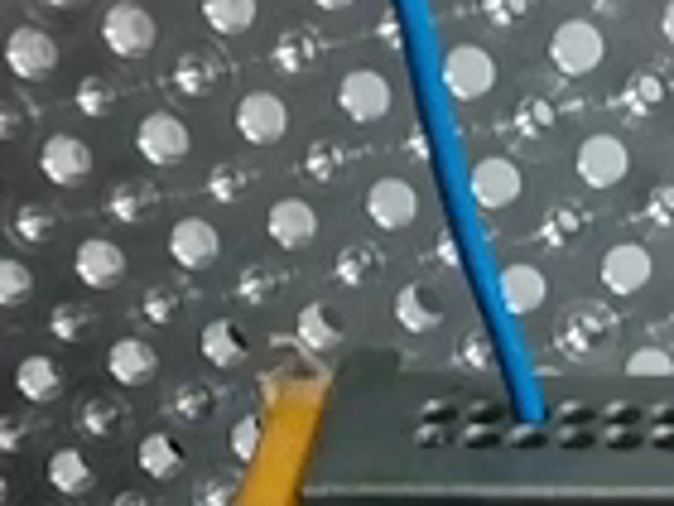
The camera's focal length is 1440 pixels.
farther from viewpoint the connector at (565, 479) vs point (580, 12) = point (580, 12)
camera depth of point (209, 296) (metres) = 0.284
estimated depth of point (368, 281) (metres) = 0.274
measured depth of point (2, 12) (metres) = 0.284
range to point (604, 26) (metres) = 0.249
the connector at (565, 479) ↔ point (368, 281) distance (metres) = 0.159
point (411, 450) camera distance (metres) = 0.120
